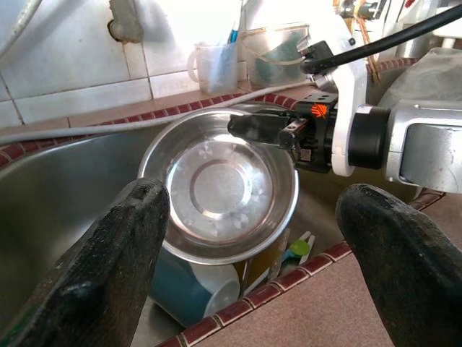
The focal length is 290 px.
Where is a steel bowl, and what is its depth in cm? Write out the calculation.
Location: (233, 187)
Edges: (195, 112), (247, 258)
Apparent size = √((247 − 195)² + (258 − 112)²) = 155 px
Actual size ≈ 14.4 cm
Depth = focal length × actual size / apparent size = 290 × 14.4 / 155 = 26.9 cm
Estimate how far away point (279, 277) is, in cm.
17.5
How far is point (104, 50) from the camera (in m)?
0.432
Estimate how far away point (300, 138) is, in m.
0.222
